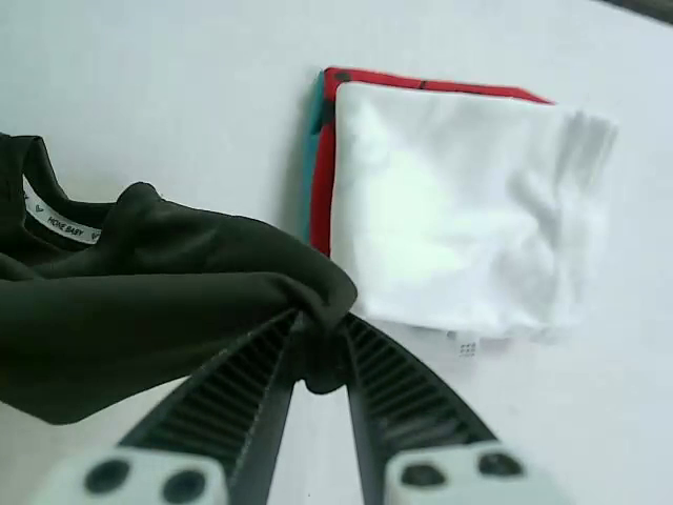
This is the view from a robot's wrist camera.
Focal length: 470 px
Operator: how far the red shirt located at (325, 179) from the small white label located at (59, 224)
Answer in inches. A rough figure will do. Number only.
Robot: 5
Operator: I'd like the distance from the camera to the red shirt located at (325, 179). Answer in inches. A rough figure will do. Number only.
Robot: 10
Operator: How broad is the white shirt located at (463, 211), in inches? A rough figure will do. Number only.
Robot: 6
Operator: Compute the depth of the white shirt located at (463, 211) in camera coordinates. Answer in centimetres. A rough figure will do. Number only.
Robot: 26
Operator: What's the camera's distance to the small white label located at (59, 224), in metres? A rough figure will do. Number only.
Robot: 0.23
